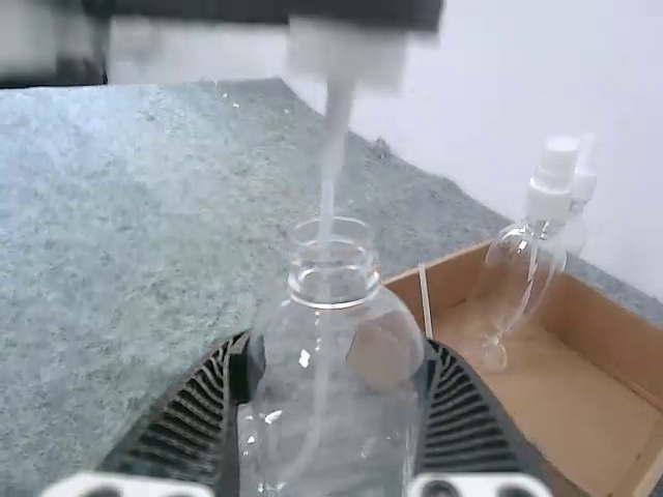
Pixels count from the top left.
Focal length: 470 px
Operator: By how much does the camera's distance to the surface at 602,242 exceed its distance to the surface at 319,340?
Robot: Roughly 13.0 inches
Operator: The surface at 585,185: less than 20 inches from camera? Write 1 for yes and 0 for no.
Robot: 1
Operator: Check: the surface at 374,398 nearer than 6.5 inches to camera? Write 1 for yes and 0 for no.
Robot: 1
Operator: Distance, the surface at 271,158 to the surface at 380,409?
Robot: Roughly 16.9 inches
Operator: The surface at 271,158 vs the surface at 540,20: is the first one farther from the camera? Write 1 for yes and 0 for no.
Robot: 1
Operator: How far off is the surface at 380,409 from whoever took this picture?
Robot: Roughly 4.6 inches
